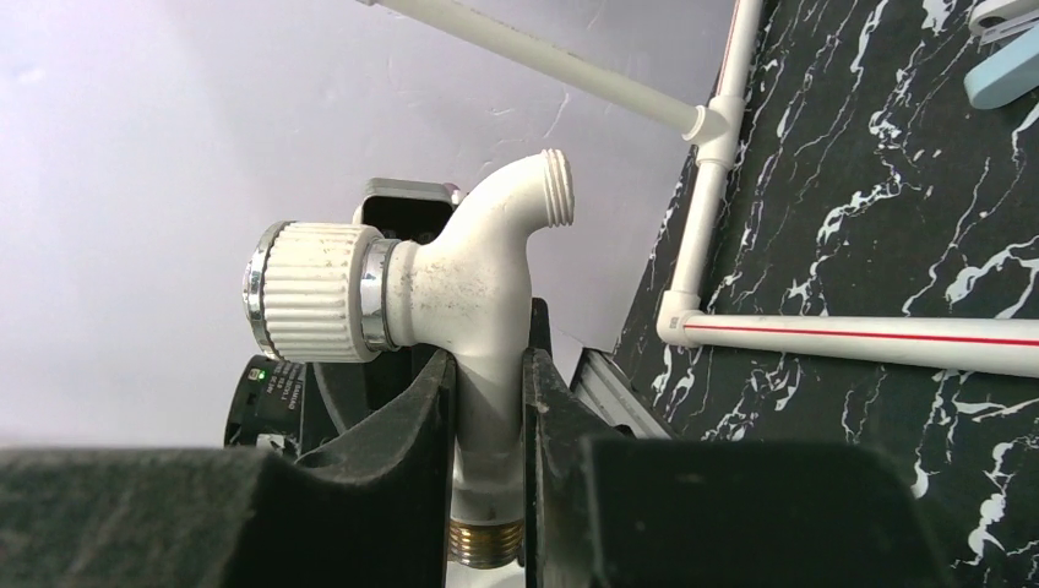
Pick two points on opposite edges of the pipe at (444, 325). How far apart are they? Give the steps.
True size ≈ 3.5 cm
Edges: (386, 316), (527, 340)
Apparent size = sqrt((527 - 386)^2 + (340 - 316)^2) = 143 px
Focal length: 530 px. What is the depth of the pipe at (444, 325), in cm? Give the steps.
Distance = focal length * true size / apparent size = 530 * 3.5 / 143 = 13.0 cm
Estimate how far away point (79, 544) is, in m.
0.030
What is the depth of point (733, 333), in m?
0.402
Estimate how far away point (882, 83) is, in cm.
35.9
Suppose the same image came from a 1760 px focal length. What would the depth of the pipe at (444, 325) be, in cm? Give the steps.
Distance = focal length * true size / apparent size = 1760 * 3.5 / 143 = 43.1 cm
